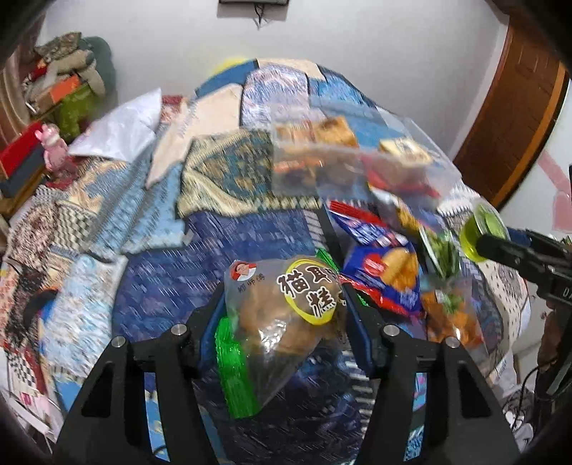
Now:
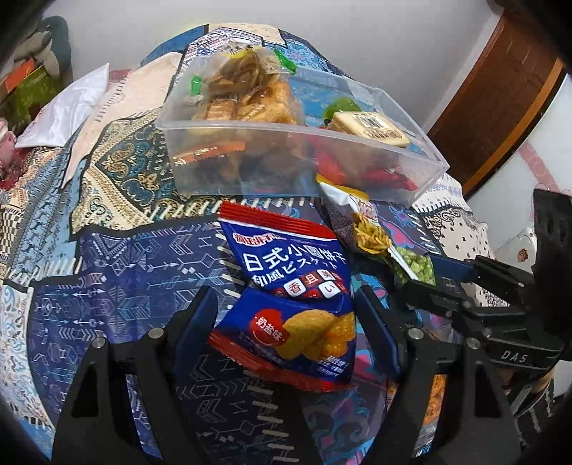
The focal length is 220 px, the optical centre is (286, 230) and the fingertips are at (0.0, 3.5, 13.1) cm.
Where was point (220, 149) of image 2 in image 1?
[305, 163]
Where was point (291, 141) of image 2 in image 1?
[353, 159]
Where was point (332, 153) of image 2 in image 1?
[378, 169]
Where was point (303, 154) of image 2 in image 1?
[357, 169]
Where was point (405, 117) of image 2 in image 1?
[428, 141]
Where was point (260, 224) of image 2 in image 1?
[346, 214]
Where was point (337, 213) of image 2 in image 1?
[384, 210]
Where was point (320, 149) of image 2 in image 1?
[370, 166]
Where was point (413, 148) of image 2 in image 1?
[435, 165]
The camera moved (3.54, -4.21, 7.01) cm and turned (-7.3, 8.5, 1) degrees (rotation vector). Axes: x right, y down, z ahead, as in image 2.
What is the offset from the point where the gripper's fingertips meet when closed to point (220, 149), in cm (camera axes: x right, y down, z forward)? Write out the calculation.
Match in image 1: (305, 163)
Lens distortion: too large to triangulate
Depth ≈ 12.9 cm
Right of the camera ≈ -4.2 cm
Down from the camera ≈ -5.2 cm
Offset = (right, down, depth) − fingertips = (-4.2, -5.2, 12.9) − (0.0, 3.5, 13.1) = (-4.2, -8.7, -0.2) cm
Between the fingers? no
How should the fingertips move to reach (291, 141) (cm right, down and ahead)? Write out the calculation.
Match in image 1: (353, 159)
Lens distortion: too large to triangulate
Depth ≈ 13.4 cm
Right of the camera ≈ 0.3 cm
Down from the camera ≈ -5.7 cm
Offset = (right, down, depth) − fingertips = (0.3, -5.7, 13.4) − (0.0, 3.5, 13.1) = (0.3, -9.2, 0.3) cm
Between the fingers? no
